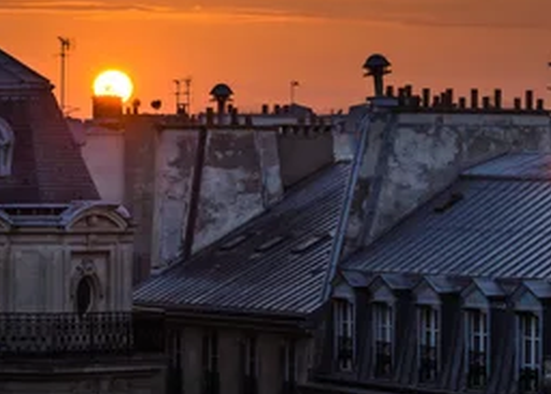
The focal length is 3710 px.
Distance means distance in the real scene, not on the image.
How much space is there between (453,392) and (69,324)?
761 cm

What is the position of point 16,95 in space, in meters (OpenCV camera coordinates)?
(-4.41, -1.72, 63.19)

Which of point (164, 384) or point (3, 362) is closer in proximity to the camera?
point (3, 362)

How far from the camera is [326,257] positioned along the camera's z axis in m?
73.4

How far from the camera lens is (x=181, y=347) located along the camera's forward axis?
76.6m

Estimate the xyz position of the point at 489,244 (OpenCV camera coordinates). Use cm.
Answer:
(395, 87, 6833)

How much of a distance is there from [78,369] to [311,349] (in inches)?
420

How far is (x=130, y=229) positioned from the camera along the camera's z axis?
6278 cm

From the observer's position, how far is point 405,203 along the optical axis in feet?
240

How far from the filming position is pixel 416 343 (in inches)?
2661

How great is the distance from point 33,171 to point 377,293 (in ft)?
30.7

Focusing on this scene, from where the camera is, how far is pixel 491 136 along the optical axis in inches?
2935

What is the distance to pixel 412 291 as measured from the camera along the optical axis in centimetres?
6794

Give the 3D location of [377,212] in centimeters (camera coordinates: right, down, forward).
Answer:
(201, 30, 7280)

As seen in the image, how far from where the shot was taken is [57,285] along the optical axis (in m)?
61.7

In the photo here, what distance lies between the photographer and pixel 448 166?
242 ft

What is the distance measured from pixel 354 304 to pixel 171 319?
7.49m

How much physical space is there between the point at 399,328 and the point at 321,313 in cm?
306

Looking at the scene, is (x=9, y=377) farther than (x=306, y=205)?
No

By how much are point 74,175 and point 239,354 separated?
1233 cm
